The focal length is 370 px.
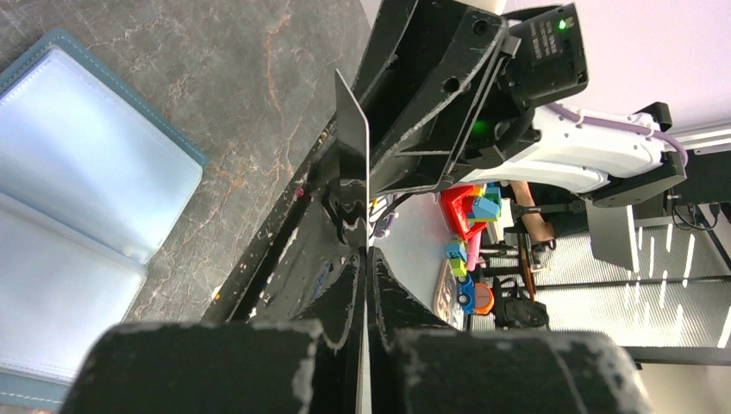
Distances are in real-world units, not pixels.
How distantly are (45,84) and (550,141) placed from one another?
15.01 inches

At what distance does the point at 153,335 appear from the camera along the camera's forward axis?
3.3cm

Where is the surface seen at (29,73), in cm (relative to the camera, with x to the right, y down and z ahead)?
(-15.4, -6.1, 16.7)

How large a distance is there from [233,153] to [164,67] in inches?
2.97

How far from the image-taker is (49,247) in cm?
17.0

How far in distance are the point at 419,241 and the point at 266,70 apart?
41.8 centimetres

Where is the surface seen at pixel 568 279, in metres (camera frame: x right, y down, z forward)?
(2.300, 0.830, 4.340)

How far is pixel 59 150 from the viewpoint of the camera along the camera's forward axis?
0.176m

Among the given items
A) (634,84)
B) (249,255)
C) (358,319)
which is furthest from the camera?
(634,84)

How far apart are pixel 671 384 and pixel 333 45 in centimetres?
493.6

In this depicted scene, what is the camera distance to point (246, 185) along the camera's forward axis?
30.6cm

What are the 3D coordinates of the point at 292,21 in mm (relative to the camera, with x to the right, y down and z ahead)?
(-86, -204, 403)

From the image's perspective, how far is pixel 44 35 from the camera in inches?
7.16

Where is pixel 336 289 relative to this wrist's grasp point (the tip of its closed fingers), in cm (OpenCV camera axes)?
(-0.7, 0.3, -5.1)

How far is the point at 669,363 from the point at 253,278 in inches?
197.16

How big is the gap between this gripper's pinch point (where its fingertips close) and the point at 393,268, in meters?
0.411

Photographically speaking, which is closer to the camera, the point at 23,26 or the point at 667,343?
the point at 23,26

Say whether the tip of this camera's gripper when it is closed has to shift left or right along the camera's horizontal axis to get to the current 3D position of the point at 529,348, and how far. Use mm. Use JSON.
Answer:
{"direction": "right", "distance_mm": 16}

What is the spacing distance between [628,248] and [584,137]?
724 mm

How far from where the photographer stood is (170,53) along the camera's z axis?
25.6cm

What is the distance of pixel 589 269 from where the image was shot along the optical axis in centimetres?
431.0

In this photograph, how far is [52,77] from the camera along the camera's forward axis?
0.569 feet

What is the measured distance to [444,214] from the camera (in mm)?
861

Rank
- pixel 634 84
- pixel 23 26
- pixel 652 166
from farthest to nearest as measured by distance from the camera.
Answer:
pixel 634 84
pixel 652 166
pixel 23 26

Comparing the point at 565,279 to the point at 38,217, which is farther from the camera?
the point at 565,279

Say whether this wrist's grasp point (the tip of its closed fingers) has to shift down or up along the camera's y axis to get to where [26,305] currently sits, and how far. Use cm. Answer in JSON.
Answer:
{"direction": "down", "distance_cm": 2.4}

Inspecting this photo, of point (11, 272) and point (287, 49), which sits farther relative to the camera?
point (287, 49)
